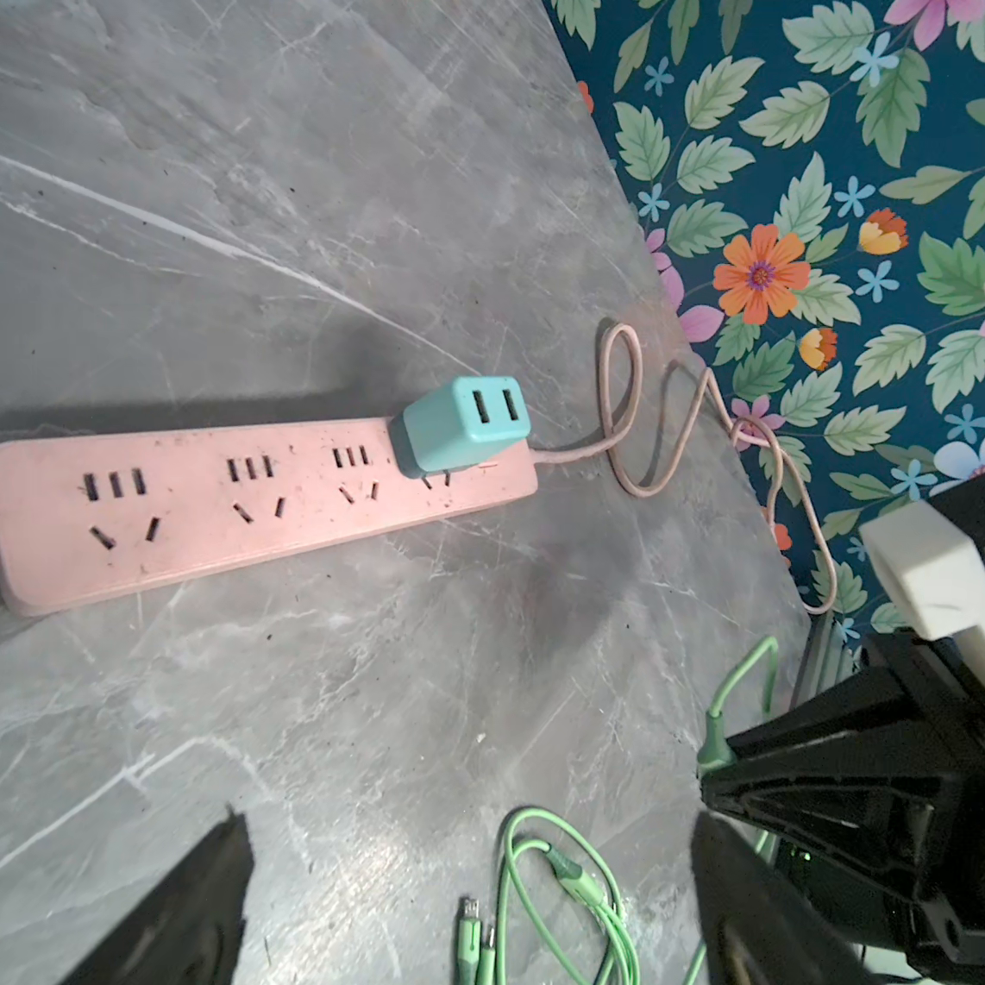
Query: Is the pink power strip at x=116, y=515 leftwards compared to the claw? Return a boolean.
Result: True
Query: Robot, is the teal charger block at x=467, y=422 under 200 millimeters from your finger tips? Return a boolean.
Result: True
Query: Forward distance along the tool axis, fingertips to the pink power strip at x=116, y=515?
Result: 9.2 centimeters.
